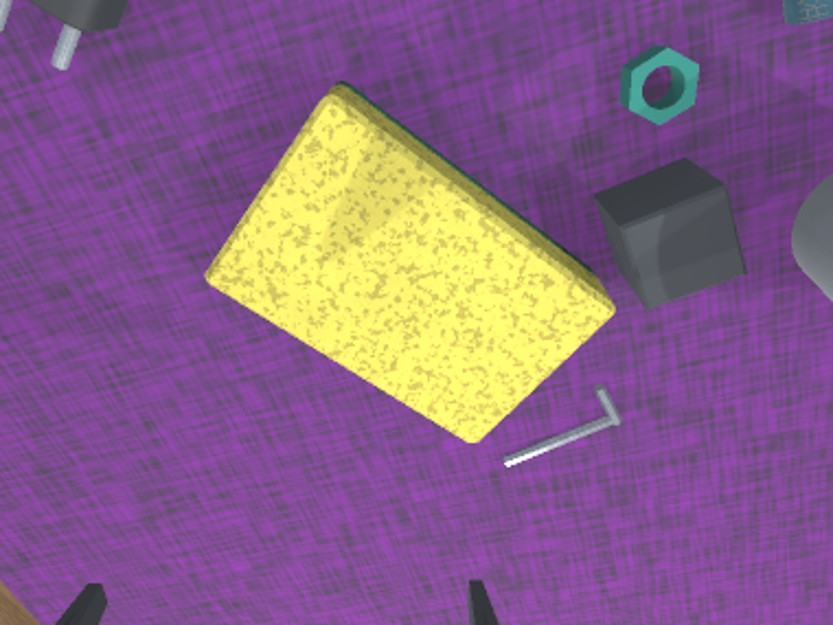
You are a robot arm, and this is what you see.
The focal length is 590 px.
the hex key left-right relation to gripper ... right
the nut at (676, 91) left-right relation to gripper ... right
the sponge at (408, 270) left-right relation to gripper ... right
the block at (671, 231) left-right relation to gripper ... right
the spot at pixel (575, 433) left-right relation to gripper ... right
